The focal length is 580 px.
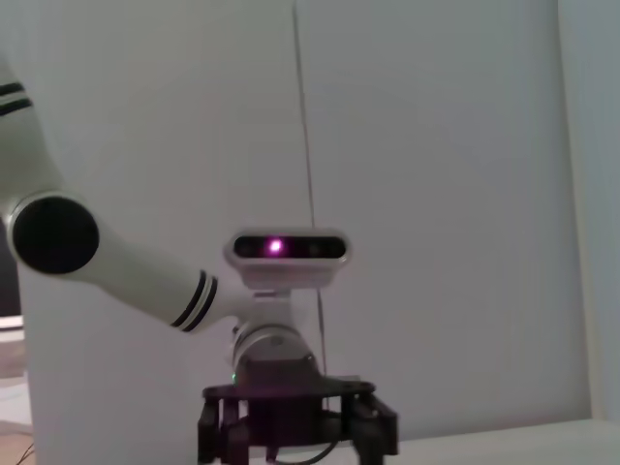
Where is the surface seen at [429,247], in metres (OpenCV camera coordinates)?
(0.149, 0.018, 0.775)

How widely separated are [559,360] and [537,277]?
0.393ft

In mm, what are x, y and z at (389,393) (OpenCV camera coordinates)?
(96, 209, 771)

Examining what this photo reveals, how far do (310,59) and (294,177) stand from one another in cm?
15.1

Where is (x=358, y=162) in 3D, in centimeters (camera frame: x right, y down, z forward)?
(5.5, -9.3, 75.6)

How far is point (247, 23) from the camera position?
2.434 ft

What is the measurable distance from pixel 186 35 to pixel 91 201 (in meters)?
0.234

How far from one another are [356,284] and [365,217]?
3.45 inches

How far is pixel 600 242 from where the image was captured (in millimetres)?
775

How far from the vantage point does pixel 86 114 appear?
70.4cm

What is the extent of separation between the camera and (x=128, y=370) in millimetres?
716

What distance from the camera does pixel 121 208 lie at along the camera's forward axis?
0.711 metres

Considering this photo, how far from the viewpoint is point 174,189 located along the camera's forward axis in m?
0.721

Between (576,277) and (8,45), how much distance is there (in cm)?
77.6

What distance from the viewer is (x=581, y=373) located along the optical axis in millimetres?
817

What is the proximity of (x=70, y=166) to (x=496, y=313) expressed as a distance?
57.3 cm

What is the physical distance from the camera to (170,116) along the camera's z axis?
0.720 metres

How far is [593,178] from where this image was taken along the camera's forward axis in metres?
0.770
